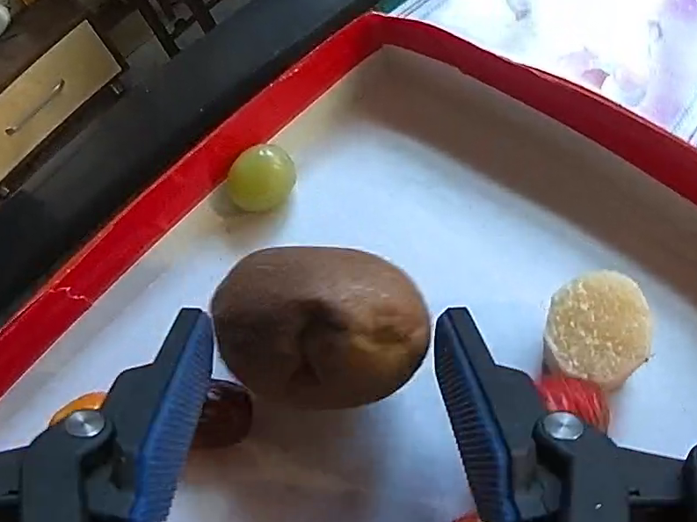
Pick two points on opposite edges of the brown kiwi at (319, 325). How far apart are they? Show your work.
Actual size ≈ 4.0 cm
Edges: (317, 409), (322, 246)
Apparent size = √((322 - 317)² + (409 - 246)²) = 163 px
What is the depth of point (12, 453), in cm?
7.1
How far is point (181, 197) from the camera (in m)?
0.19
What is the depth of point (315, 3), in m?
0.26
